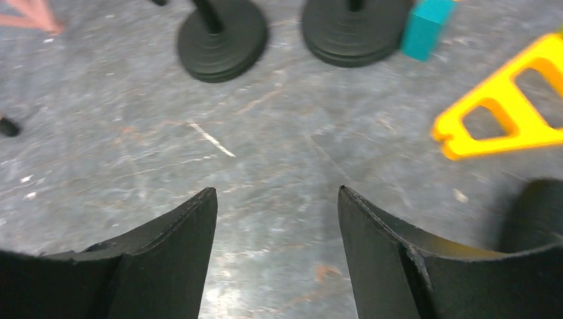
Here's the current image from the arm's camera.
Measured from the camera, the closer of the surface at (64, 24) and the surface at (164, 135) is the surface at (164, 135).
The surface at (32, 113) appears at a camera distance of 36.1cm.
Between the surface at (142, 63) and the surface at (365, 69), the one lying at greater depth is the surface at (142, 63).
By my estimate, the surface at (66, 139) is 33.5cm from the camera.
In camera coordinates, the surface at (498, 113) has a depth of 23.5cm.
From the surface at (164, 135) to the surface at (365, 69) it is 21.8cm.
